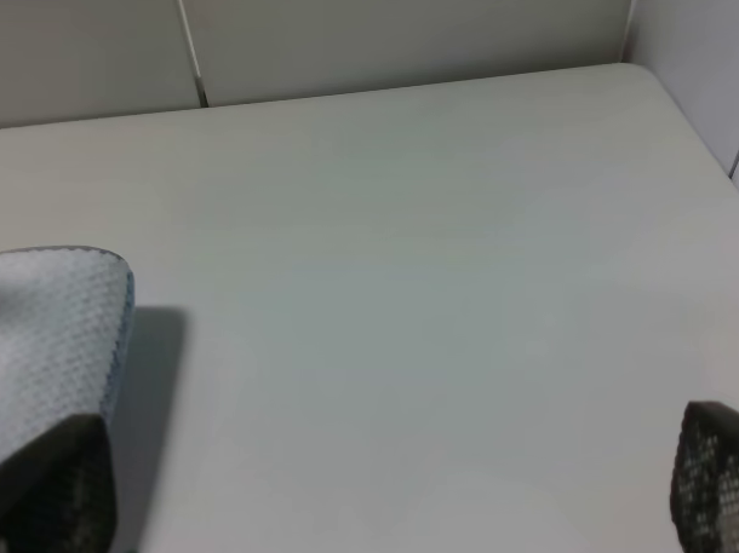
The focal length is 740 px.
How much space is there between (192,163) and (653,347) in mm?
379

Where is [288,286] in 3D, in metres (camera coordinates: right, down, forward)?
(-0.056, 0.007, 0.511)

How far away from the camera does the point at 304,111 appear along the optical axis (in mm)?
652

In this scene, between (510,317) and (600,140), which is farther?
(600,140)

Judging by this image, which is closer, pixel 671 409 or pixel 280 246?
pixel 671 409

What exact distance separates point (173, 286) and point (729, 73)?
17.32 inches

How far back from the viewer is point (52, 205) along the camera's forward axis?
57.9 cm

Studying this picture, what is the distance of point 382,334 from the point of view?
479mm

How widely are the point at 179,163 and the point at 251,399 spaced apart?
0.246 m

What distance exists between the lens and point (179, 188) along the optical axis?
0.588m

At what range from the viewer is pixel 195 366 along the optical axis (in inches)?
18.41

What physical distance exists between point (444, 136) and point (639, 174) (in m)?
0.158

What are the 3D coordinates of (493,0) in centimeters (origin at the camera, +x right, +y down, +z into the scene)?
(11.4, -25.4, 68.2)

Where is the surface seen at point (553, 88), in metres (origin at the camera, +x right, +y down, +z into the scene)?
(0.164, -0.168, 0.661)

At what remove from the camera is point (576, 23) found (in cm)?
70.4

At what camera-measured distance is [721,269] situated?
1.668ft

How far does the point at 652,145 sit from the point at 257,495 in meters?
0.417

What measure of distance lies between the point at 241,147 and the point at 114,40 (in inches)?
6.71

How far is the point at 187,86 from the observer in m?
0.710

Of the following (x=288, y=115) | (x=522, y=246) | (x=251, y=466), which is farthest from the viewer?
(x=288, y=115)

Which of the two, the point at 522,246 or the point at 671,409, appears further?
the point at 522,246

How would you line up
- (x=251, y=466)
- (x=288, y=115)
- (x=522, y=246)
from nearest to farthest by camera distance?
(x=251, y=466)
(x=522, y=246)
(x=288, y=115)

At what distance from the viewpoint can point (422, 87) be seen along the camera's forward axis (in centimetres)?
67.1
